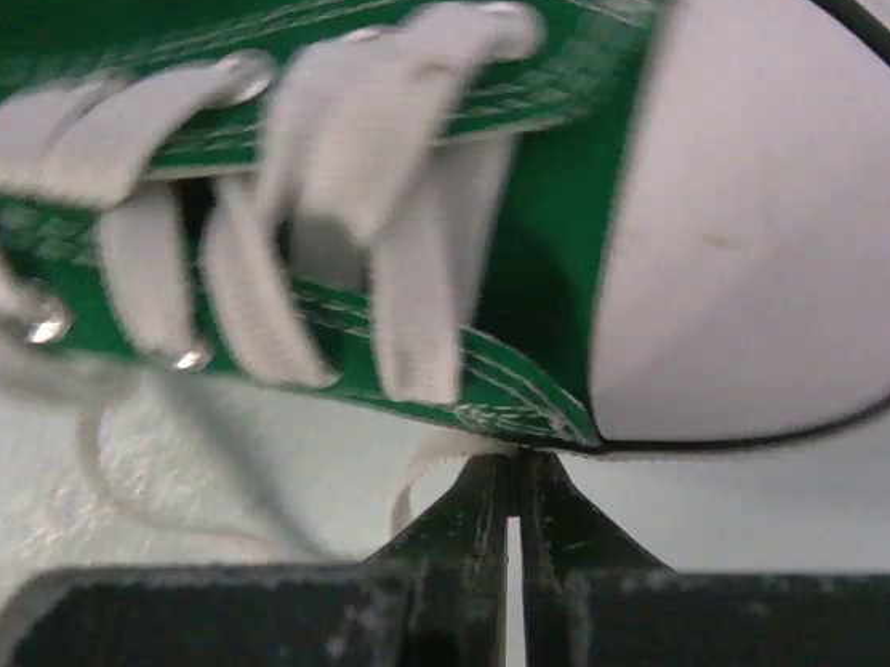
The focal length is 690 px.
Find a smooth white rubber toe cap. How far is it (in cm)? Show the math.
Position in the image: (796, 237)
Opposite edges: (757, 437), (844, 27)
Size in the image = sqrt((844 - 757)**2 + (437 - 27)**2) = 419 px
Real size ~ 7.8 cm
Distance = focal length * real size / size in the image = 690 * 7.8 / 419 = 12.8 cm
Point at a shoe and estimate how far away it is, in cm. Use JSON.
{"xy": [692, 173], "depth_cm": 12.2}
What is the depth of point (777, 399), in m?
0.14
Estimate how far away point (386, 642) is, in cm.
3.4
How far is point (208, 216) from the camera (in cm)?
8.8
